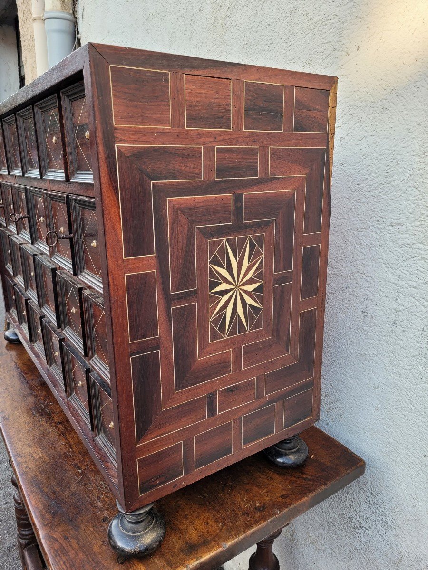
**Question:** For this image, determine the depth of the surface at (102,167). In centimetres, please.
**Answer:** Depth: 62.4 cm.

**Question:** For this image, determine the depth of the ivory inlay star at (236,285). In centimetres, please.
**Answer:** Depth: 74.9 cm.

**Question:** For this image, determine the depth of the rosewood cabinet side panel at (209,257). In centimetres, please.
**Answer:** Depth: 71.8 cm.

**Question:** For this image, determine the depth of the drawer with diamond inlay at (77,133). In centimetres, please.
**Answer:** Depth: 70.7 cm.

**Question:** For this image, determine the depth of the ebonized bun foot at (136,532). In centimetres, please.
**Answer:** Depth: 72.6 cm.

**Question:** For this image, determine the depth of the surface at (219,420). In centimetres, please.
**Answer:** Depth: 77.3 cm.

